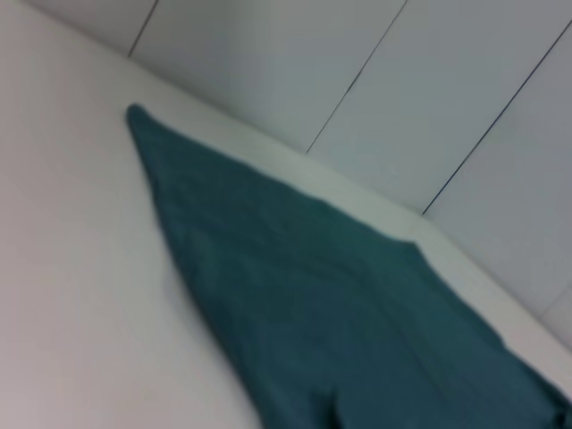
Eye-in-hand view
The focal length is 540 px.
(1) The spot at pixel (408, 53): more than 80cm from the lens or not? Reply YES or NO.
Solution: YES
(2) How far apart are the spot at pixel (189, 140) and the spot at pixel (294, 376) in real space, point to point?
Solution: That's roughly 42.3cm.
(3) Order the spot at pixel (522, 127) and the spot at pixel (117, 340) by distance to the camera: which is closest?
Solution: The spot at pixel (117, 340) is nearer.
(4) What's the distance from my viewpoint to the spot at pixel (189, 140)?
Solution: 70.8cm or so.
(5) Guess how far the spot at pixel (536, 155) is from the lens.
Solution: It's 118.2cm away.
